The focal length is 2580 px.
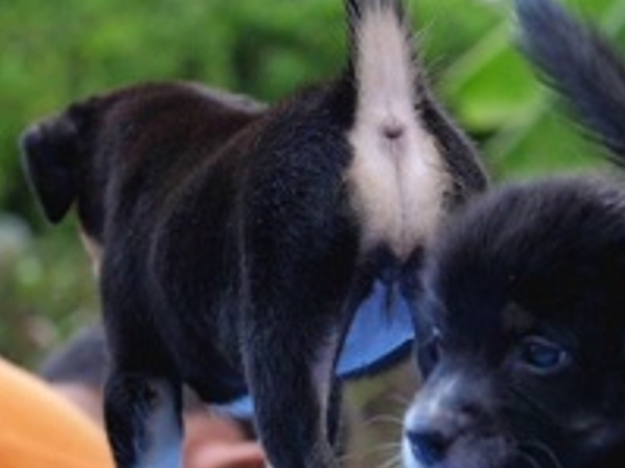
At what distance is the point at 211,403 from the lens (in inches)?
139

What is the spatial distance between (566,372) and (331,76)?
2.15 ft

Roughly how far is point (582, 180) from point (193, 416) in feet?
10.6

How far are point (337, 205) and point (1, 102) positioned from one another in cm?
1291

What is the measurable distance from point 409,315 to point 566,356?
0.49 m

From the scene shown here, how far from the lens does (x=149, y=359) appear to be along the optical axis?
142 inches

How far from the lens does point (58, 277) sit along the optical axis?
12715 millimetres

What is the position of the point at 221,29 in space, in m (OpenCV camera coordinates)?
(-0.63, -1.42, 18.22)

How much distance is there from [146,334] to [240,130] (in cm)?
31

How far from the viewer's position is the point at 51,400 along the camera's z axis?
18.0 feet

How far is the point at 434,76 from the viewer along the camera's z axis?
356 centimetres

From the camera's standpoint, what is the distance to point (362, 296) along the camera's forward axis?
10.5 ft

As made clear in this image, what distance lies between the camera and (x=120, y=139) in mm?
3760

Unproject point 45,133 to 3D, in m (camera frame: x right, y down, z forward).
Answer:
(-0.40, -0.15, 3.90)

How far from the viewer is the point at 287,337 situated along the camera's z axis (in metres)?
3.12

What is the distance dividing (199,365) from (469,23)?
14.0 m

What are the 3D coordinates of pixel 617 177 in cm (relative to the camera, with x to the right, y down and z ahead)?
(35, -7, 296)

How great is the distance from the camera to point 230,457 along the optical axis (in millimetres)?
5831
